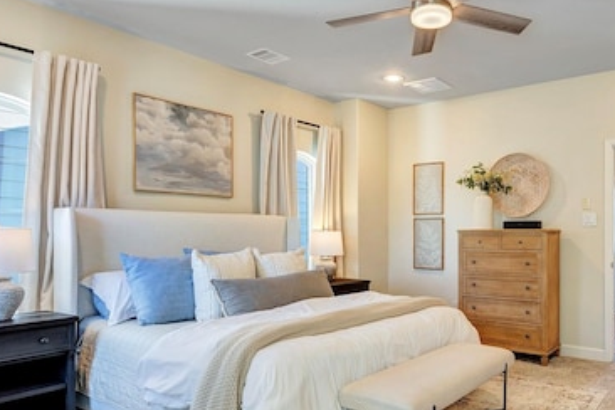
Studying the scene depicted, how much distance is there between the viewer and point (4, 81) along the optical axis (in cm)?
362

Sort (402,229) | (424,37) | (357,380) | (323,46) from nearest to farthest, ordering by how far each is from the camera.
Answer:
(357,380) < (424,37) < (323,46) < (402,229)

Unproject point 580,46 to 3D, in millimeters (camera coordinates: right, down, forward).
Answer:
(2262, -1316, 3843)

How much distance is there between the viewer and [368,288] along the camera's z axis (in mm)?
5520

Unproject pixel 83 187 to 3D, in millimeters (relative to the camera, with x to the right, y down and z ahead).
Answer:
(-1558, -112, 3790)

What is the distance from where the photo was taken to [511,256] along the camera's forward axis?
14.8 ft

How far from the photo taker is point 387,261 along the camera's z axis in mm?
6089

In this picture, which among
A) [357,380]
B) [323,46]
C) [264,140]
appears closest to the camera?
[357,380]

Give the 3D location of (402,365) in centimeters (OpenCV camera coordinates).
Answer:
(55, 92, 271)

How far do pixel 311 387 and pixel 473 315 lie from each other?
9.75 feet

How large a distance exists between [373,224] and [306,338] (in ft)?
11.5

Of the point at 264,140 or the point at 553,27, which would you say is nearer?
the point at 553,27

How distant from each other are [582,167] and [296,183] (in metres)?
2.92

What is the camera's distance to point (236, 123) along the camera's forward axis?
4881 mm

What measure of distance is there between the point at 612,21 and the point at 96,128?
3.86m

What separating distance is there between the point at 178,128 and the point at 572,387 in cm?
391

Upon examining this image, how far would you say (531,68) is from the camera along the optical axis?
4.42 m

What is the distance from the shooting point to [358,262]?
18.7 ft

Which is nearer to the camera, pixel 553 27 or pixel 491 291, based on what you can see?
pixel 553 27

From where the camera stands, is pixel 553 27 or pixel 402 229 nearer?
pixel 553 27

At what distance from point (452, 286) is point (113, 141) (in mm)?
3732

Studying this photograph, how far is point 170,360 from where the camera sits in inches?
104

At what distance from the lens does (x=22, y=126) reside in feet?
12.2
